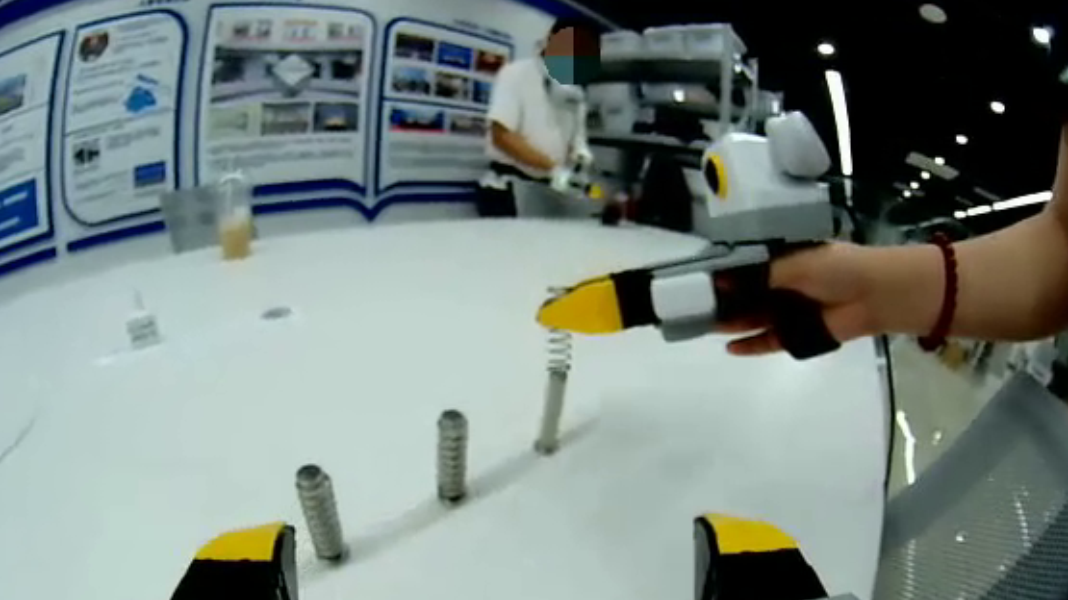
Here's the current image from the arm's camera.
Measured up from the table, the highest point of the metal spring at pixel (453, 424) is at 57 mm.
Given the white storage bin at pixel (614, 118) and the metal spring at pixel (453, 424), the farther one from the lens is the white storage bin.
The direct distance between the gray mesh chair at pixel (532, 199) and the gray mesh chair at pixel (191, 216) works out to 1342 mm.
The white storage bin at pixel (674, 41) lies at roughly 1784 mm from the camera.
